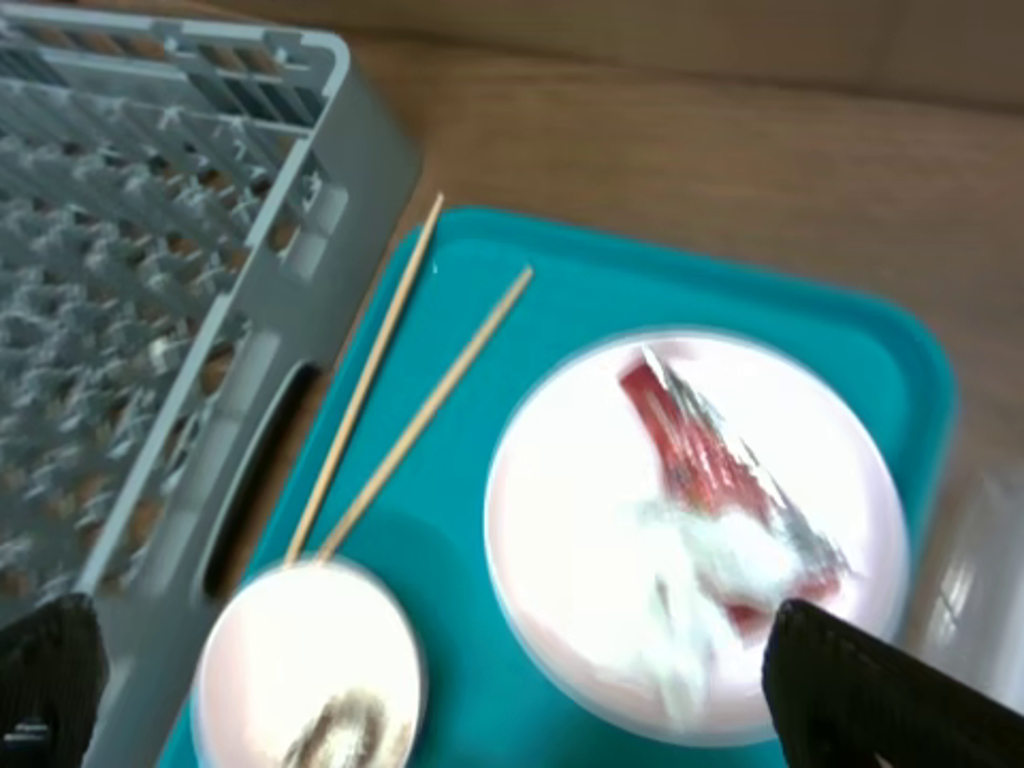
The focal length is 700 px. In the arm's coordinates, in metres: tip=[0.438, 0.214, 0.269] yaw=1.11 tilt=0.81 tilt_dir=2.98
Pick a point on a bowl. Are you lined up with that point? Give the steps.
Bowl: pixel (577, 459)
Spot straight below the gripper: (594, 627)
Gap right in the picture ≈ -0.002 m
Gap up in the picture ≈ 0.081 m
Picture right, in the arm's axes = (cos(yaw), sin(yaw)) = (cos(1.11), sin(1.11)) = (0.445, 0.896)
Picture up, in the arm's axes = (-sin(yaw), cos(yaw)) = (-0.896, 0.445)
Move = gap right * picture right + gap up * picture up = -0.002 * (0.445, 0.896) + 0.081 * (-0.896, 0.445) = (-0.073, 0.034) m
New position = tip + move = (0.438, 0.214) + (-0.073, 0.034) = (0.365, 0.248) m
Length of the move = sqrt((-0.073)^2 + 0.034^2) = 0.081 m
Lined up (within 0.02 m)? 0.081 >= 0.02, so no
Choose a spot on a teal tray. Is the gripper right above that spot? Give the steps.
Teal tray: pixel (615, 286)
Spot straight below the gripper: (594, 627)
Gap right in the picture ≈ 0.023 m
Gap up in the picture ≈ 0.180 m
Picture right, in the arm's axes = (cos(yaw), sin(yaw)) = (cos(1.11), sin(1.11)) = (0.445, 0.896)
Picture up, in the arm's axes = (-sin(yaw), cos(yaw)) = (-0.896, 0.445)
Move = gap right * picture right + gap up * picture up = 0.023 * (0.445, 0.896) + 0.180 * (-0.896, 0.445) = (-0.151, 0.101) m
New position = tip + move = (0.438, 0.214) + (-0.151, 0.101) = (0.287, 0.315) m
Length of the move = sqrt((-0.151)^2 + 0.101^2) = 0.182 m
Lined up (within 0.02 m)? 0.182 >= 0.02, so no
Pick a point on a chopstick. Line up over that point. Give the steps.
Chopstick: pixel (425, 235)
Spot straight below the gripper: (594, 627)
Gap right in the picture ≈ -0.085 m
Gap up in the picture ≈ 0.223 m
Picture right, in the arm's axes = (cos(yaw), sin(yaw)) = (cos(1.11), sin(1.11)) = (0.445, 0.896)
Picture up, in the arm's axes = (-sin(yaw), cos(yaw)) = (-0.896, 0.445)
Move = gap right * picture right + gap up * picture up = -0.085 * (0.445, 0.896) + 0.223 * (-0.896, 0.445) = (-0.238, 0.023) m
New position = tip + move = (0.438, 0.214) + (-0.238, 0.023) = (0.200, 0.237) m
Length of the move = sqrt((-0.238)^2 + 0.023^2) = 0.239 m
Already lined up (within 0.02 m)? 0.239 >= 0.02, so no
